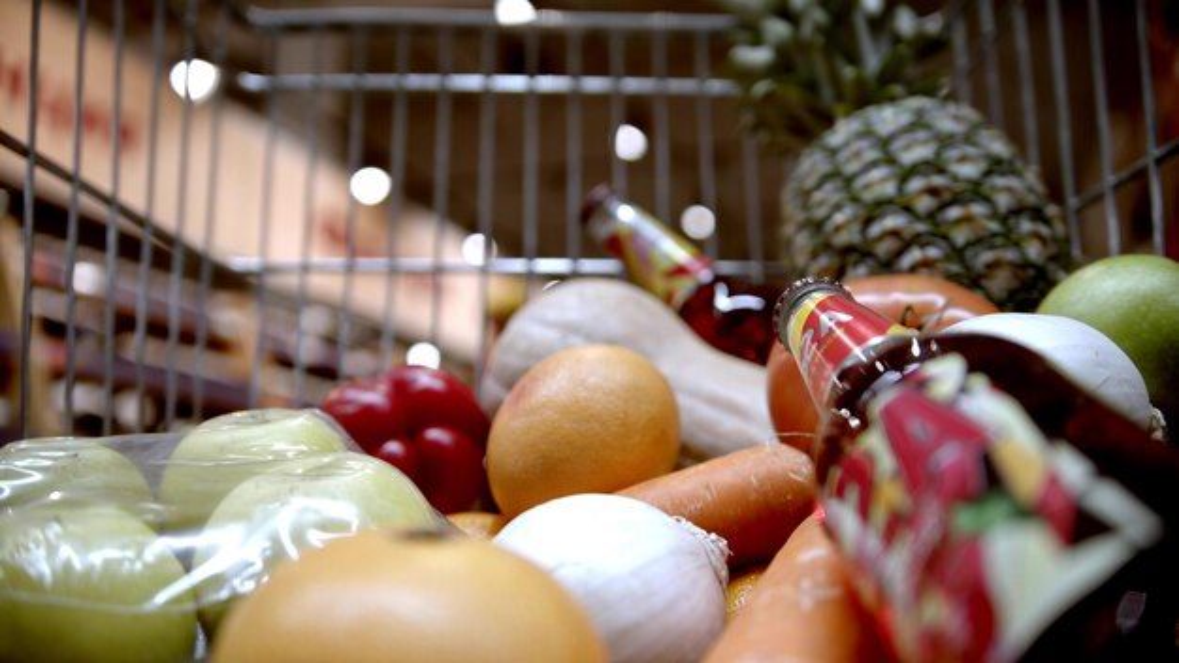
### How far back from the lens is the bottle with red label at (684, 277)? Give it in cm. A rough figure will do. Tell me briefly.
Roughly 77 cm from the viewpoint.

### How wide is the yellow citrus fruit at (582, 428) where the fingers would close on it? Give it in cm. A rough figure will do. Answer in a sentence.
It's about 8 cm across.

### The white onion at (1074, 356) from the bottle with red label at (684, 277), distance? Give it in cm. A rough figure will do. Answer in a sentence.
That's roughly 33 cm.

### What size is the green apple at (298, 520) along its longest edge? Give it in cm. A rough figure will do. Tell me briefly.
Roughly 7 cm.

